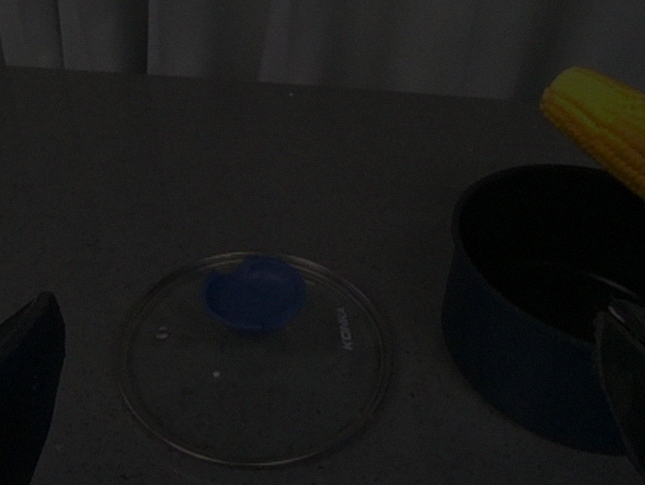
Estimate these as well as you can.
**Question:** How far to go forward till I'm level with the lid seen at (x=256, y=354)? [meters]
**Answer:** 0.226

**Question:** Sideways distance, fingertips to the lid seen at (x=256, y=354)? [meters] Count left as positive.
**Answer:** +0.013

